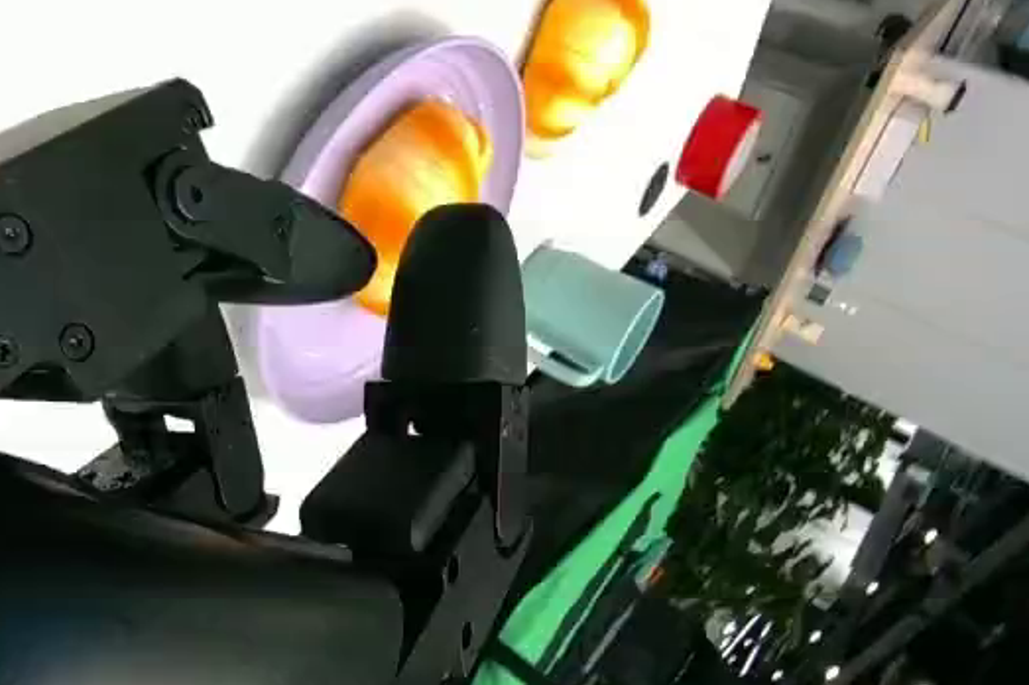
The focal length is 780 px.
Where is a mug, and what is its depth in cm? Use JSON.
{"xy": [593, 315], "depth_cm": 55.6}
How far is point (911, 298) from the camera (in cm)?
225.0
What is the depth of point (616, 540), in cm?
110.6
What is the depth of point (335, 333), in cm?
38.2
